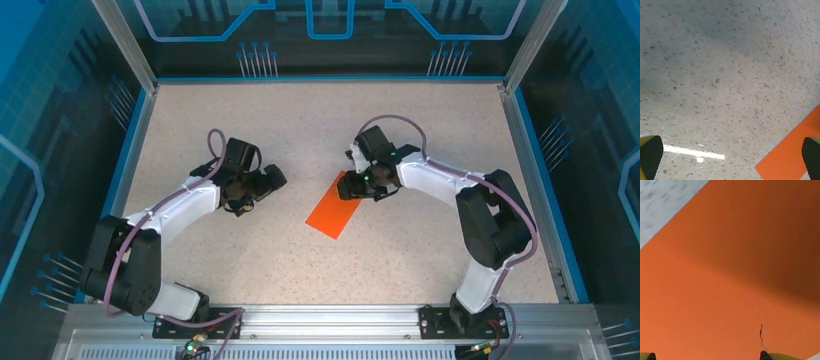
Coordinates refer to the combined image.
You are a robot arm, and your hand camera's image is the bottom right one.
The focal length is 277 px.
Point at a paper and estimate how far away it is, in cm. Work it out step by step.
Location: (760, 268)
Edges: (677, 214), (810, 357)
Span in pixels = sqrt((810 - 677)**2 + (357 - 214)**2) = 195 px
Physical span ~ 9.5 cm
Depth = focal length * physical span / span in pixels = 277 * 9.5 / 195 = 13.5 cm
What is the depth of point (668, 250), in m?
0.15
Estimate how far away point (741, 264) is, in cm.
13.4
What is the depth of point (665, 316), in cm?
15.6
